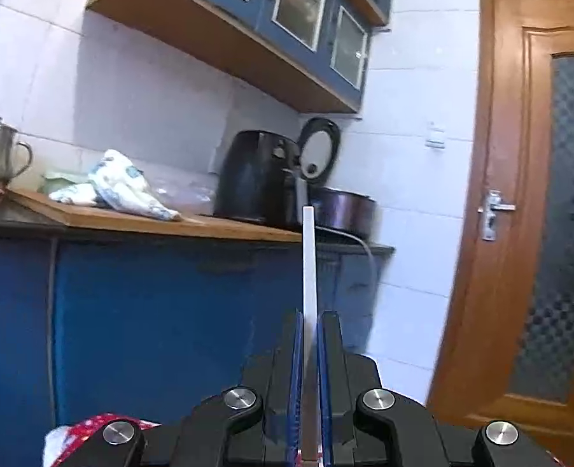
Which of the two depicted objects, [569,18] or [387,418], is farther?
[569,18]

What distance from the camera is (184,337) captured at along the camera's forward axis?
700 millimetres

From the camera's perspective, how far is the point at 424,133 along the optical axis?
144.5cm

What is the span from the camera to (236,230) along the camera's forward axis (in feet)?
2.419

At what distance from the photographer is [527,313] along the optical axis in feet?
3.862

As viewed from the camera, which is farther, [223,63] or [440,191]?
[440,191]

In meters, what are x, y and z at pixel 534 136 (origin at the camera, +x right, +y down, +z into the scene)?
(0.885, -0.344, 1.180)

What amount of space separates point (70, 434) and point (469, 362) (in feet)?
4.285

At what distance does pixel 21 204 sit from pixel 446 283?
1347 mm

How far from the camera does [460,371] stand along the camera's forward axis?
1.284 m

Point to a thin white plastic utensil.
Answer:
(310, 267)

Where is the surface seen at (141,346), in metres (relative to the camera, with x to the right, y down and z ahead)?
(-0.248, 0.191, 0.617)

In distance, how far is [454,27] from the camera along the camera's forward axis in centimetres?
137.2

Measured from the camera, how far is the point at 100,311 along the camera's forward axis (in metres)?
0.543

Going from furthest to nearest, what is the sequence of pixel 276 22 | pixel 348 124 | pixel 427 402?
pixel 348 124 > pixel 427 402 > pixel 276 22

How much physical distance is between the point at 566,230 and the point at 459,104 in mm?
632

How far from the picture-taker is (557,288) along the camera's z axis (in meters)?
1.126

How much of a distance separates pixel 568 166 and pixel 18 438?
164.8cm
